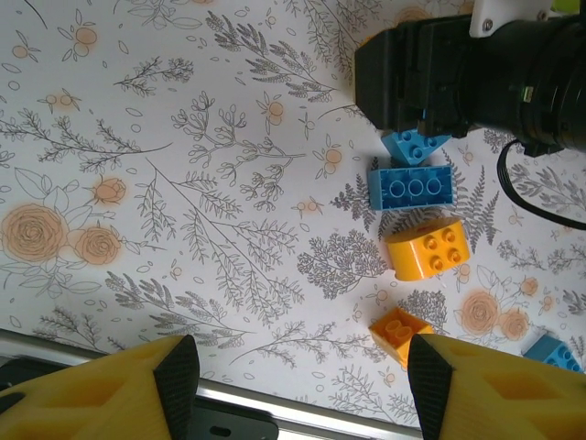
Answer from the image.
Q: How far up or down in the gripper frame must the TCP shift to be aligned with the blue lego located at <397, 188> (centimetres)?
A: 2.8 cm down
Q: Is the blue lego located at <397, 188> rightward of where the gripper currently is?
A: yes
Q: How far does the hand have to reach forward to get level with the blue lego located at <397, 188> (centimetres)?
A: 19.5 cm
